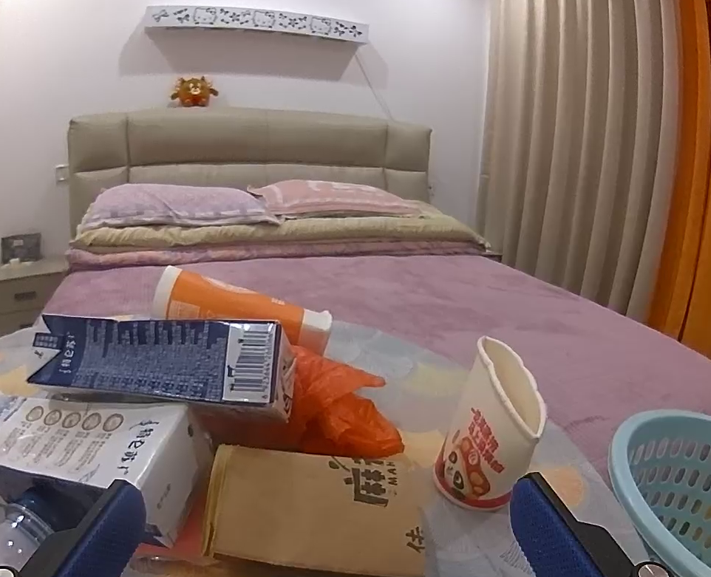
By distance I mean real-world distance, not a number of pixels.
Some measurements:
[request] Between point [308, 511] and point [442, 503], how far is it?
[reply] 3.6 inches
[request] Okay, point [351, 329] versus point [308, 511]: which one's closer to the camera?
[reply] point [308, 511]
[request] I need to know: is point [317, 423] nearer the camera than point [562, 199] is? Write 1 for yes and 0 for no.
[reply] 1
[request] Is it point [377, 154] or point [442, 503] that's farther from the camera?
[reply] point [377, 154]
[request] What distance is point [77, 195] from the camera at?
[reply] 69.6 inches
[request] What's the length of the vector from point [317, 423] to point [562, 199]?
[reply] 90.2 inches
